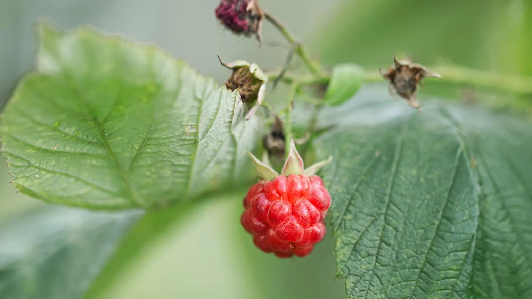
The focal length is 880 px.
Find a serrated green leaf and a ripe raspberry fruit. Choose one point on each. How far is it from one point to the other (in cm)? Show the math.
Serrated green leaf: at (120, 126), depth ~ 16.1 cm
Ripe raspberry fruit: at (286, 208), depth ~ 17.1 cm
Gap in the image plane ~ 3.4 cm
Depth gap = 17.1 - 16.1 = 1.0 cm
Total distance = sqrt(gap in the image plane**2 + depth gap**2) = sqrt(3.4**2 + 1.0**2) = 3.5 cm
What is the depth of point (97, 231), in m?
0.254
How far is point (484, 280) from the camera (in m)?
0.184
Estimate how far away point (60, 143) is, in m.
0.164
